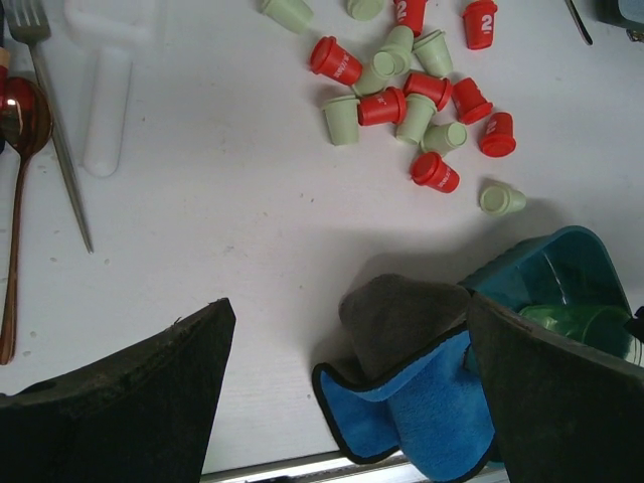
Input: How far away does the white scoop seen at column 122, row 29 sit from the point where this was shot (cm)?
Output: 29.5
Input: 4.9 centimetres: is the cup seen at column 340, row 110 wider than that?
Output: No.
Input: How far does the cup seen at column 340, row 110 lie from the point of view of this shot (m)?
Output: 0.362
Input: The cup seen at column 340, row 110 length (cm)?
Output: 4.3
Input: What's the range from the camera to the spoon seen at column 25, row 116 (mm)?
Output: 289
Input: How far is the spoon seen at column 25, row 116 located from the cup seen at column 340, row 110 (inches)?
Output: 9.8
